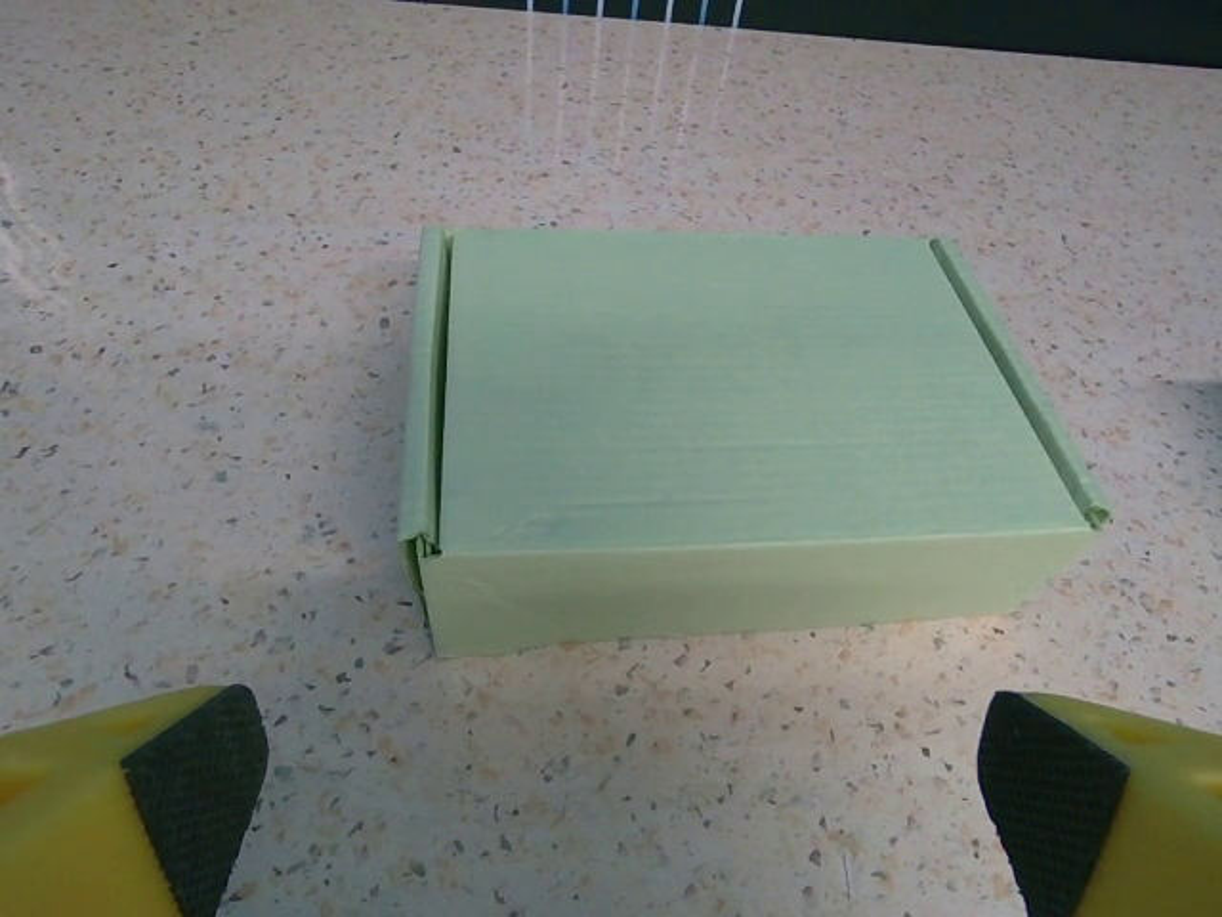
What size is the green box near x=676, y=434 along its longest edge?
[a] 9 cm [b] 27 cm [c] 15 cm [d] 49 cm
[c] 15 cm
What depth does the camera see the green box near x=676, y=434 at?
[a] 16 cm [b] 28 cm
[a] 16 cm
